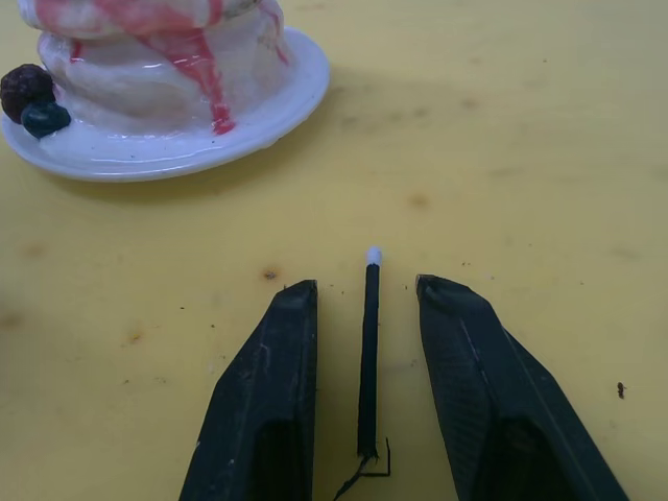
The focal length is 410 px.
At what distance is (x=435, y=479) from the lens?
7.5 cm

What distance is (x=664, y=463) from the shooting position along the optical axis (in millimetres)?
76

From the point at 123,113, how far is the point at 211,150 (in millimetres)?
30

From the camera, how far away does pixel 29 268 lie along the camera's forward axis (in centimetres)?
11.3

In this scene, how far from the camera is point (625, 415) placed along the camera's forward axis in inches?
3.21

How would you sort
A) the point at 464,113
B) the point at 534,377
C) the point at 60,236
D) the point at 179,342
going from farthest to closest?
the point at 464,113 > the point at 60,236 > the point at 179,342 > the point at 534,377

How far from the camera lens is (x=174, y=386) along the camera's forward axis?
0.292 ft

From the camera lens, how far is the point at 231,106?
0.432ft

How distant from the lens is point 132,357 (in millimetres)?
94

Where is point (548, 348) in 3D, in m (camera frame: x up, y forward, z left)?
(-0.022, 0.091, -0.049)

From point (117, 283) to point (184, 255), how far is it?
0.018 meters

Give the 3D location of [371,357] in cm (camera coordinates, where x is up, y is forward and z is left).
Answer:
(-2.4, 9.2, -0.9)

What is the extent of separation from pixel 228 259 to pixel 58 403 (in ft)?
0.164

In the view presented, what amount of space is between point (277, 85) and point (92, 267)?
0.084 metres

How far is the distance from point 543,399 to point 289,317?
4.6 centimetres

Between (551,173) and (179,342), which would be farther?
(551,173)

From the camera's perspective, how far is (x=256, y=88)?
0.136m

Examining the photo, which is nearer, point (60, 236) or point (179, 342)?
point (179, 342)

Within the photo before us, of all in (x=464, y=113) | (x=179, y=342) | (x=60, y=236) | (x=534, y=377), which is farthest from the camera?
(x=464, y=113)

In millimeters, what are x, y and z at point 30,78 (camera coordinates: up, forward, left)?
(58, 137, 102)

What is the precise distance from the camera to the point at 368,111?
16.1 cm

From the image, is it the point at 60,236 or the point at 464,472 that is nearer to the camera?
the point at 464,472
